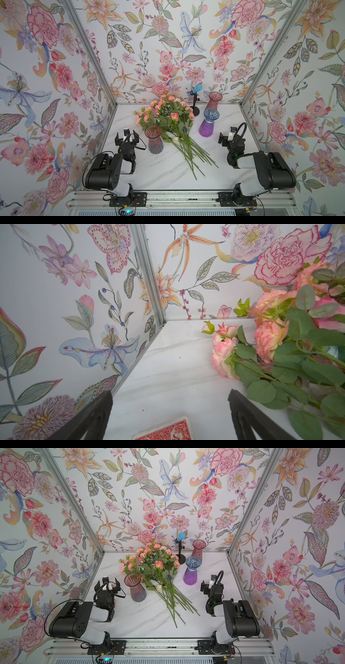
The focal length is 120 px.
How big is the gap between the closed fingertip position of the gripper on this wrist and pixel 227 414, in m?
0.158

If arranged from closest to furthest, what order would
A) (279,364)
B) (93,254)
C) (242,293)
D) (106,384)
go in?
(279,364) < (93,254) < (106,384) < (242,293)

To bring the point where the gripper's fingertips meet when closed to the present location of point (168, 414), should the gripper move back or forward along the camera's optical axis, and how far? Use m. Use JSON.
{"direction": "forward", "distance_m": 0.119}

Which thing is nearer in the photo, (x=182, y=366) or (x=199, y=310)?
(x=182, y=366)

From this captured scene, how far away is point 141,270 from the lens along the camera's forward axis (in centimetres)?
47.1

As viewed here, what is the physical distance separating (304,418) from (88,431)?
25.3cm

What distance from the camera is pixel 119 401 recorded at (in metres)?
0.256

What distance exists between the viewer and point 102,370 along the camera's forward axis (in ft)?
1.110

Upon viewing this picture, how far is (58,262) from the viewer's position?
0.807 feet

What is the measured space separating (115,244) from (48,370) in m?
0.346

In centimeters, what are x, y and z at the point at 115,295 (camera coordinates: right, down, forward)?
(-17.1, -9.9, 37.2)

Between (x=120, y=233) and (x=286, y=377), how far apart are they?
0.522 meters

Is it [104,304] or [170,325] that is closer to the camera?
[104,304]

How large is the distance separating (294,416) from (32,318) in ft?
1.459

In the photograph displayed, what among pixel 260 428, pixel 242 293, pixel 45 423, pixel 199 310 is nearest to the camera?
pixel 260 428

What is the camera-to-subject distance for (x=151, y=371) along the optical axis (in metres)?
0.306

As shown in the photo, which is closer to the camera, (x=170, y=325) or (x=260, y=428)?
(x=260, y=428)

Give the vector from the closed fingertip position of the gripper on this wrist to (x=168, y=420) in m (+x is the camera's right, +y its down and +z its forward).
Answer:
(-0.005, 0.094, 0.110)

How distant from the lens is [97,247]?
12.49 inches

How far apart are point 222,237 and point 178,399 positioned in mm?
437

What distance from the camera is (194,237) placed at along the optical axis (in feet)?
1.298

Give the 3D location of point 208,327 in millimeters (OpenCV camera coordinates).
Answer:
(119, -6, 378)

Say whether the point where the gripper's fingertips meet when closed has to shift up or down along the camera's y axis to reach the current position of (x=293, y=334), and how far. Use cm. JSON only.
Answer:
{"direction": "up", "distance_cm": 4.2}

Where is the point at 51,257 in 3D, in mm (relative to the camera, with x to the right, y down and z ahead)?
(-234, -131, 236)

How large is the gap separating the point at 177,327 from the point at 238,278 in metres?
0.259

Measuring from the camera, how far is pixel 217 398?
22.1cm

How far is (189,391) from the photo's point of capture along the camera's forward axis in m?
0.241
